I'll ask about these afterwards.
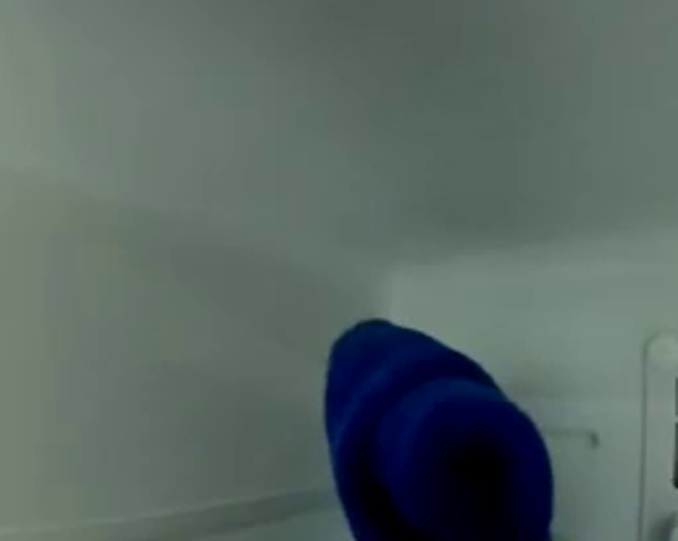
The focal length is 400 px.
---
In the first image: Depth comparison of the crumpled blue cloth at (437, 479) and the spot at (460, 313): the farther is the spot at (460, 313).
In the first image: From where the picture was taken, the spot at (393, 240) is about 14.9 cm away.
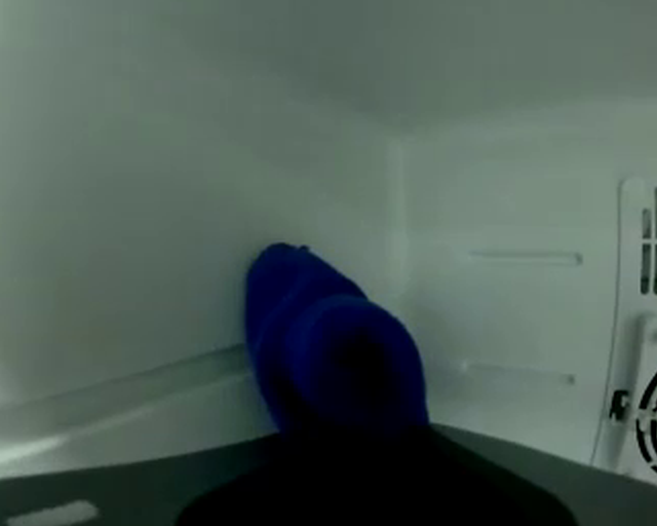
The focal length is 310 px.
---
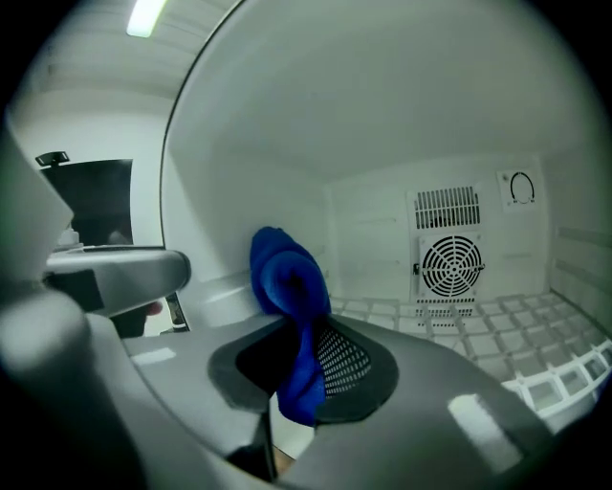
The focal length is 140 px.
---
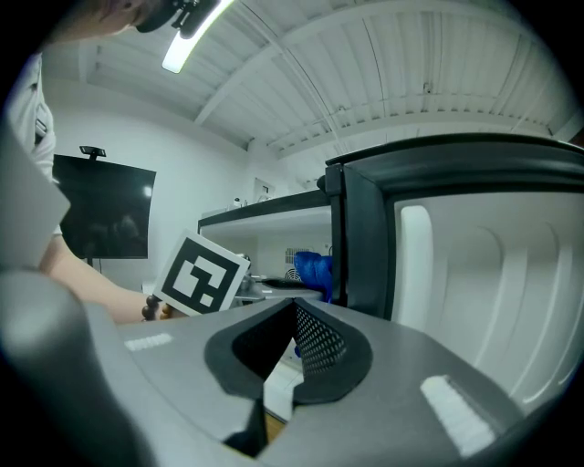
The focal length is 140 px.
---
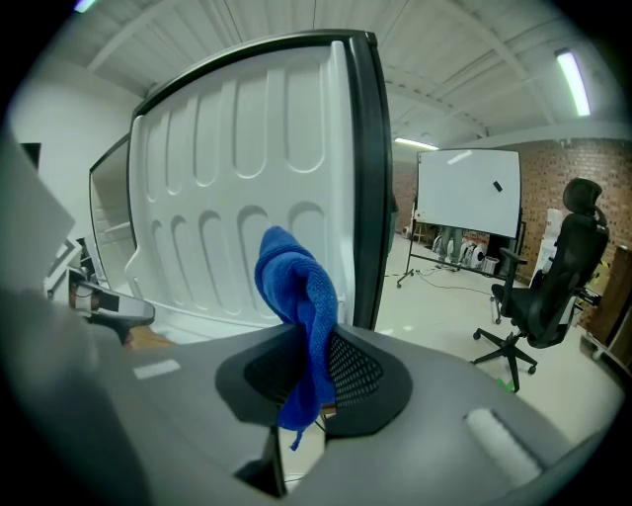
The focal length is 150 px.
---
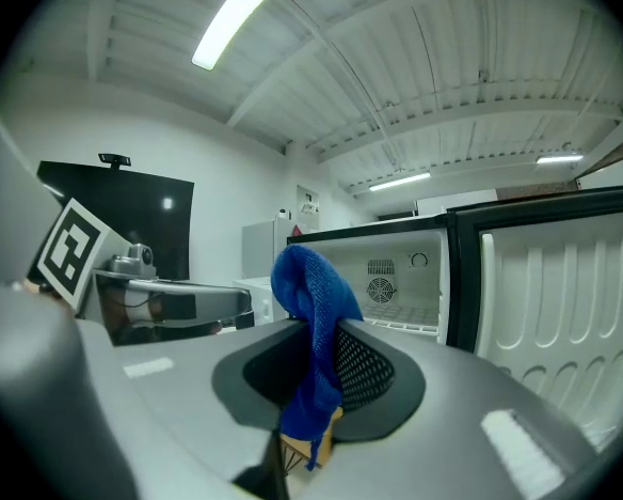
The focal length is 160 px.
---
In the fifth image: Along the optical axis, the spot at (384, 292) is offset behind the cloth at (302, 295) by 167.9 cm.
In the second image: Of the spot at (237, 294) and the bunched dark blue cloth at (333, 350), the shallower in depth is the bunched dark blue cloth at (333, 350).
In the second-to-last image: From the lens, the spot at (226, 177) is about 14.3 cm away.
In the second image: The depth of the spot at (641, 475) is 8.1 cm.
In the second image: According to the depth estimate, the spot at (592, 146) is 10.0 cm from the camera.
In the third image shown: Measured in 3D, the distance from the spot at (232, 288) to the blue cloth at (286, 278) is 4.5 cm.
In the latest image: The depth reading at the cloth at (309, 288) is 10.0 cm.
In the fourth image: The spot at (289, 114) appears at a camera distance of 163.0 cm.
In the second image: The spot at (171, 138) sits 9.0 cm from the camera.
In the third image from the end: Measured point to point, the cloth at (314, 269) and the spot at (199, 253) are 12.9 cm apart.
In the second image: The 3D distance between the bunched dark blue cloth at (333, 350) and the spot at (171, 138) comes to 8.2 cm.
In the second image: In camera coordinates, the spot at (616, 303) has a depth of 9.8 cm.
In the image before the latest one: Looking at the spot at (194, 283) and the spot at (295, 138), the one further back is the spot at (194, 283).
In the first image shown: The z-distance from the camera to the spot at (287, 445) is 15.1 cm.
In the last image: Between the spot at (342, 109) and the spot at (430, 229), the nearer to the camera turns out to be the spot at (430, 229).
